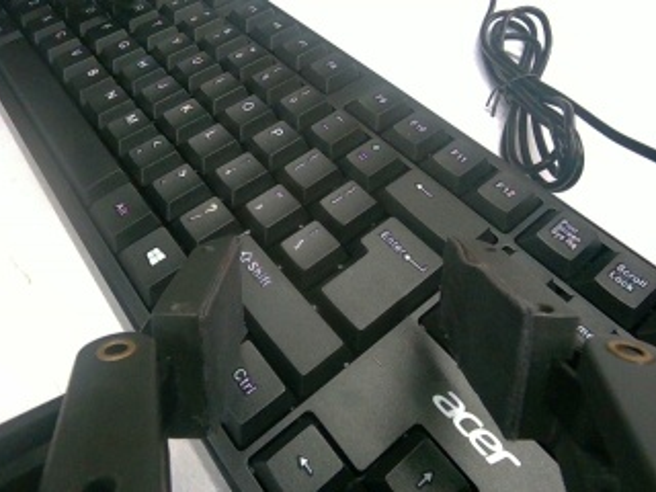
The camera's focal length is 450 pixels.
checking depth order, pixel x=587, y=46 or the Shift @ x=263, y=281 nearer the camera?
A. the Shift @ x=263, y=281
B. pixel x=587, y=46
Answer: A. the Shift @ x=263, y=281
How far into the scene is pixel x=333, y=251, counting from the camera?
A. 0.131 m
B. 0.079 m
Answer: A. 0.131 m
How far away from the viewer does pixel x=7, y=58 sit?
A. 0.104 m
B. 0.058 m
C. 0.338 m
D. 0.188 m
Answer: D. 0.188 m
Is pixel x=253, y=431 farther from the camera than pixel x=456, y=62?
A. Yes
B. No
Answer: B. No
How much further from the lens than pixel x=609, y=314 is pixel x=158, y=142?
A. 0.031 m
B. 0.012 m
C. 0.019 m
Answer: A. 0.031 m
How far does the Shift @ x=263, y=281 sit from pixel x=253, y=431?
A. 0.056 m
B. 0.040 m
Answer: B. 0.040 m
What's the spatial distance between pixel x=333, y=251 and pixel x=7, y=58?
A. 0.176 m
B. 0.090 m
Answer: A. 0.176 m
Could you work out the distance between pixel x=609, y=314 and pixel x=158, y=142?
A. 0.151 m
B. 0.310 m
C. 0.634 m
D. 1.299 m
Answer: A. 0.151 m
